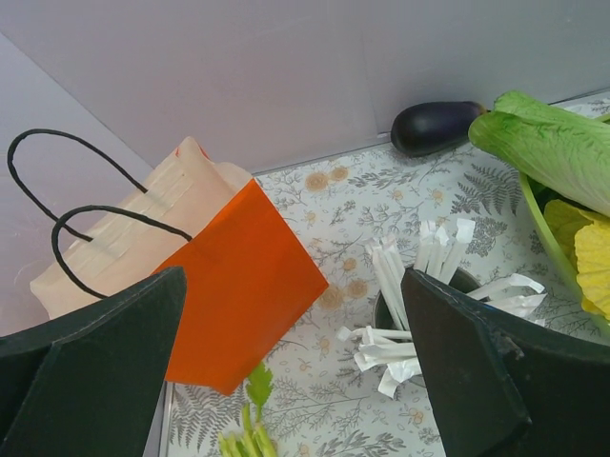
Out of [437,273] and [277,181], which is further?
[277,181]

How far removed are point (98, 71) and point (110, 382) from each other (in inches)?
20.82

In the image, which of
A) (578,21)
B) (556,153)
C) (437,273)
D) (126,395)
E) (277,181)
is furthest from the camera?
(277,181)

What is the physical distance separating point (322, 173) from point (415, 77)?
20.5 cm

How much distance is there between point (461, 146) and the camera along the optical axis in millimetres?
577

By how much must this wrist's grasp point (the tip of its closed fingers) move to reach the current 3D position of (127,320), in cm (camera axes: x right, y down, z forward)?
(-4.5, 0.6, -4.9)

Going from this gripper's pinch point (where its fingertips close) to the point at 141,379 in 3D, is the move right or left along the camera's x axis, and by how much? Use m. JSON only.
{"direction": "left", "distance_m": 0.045}

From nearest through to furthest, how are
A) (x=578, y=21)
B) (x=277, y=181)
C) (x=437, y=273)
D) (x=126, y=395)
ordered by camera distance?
(x=126, y=395), (x=437, y=273), (x=578, y=21), (x=277, y=181)

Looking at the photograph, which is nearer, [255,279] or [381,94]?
[255,279]

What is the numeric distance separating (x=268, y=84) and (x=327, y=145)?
16.0 cm

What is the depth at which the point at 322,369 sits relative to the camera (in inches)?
19.54

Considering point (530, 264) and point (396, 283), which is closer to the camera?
point (396, 283)

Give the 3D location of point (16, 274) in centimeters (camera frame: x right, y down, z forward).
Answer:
(-31.0, 4.7, 40.8)

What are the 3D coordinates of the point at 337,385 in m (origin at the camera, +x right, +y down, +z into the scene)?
(0.052, 0.198, 0.482)

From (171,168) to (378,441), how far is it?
0.390 meters

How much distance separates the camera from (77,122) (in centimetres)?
53.2

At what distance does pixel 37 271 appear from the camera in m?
0.431

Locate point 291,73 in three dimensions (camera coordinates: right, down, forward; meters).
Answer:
(-0.009, -0.219, 0.516)

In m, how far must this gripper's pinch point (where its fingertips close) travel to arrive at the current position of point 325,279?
0.378

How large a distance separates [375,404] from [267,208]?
28.7 centimetres

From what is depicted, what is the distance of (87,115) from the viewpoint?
551 mm

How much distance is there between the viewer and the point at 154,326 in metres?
0.120

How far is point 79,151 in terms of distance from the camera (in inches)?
20.62

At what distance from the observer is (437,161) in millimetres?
579

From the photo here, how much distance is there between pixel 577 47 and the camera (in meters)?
0.495

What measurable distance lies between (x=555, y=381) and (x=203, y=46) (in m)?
0.515

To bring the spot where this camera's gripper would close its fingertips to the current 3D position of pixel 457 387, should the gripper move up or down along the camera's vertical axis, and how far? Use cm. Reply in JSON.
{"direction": "down", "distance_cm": 2.4}
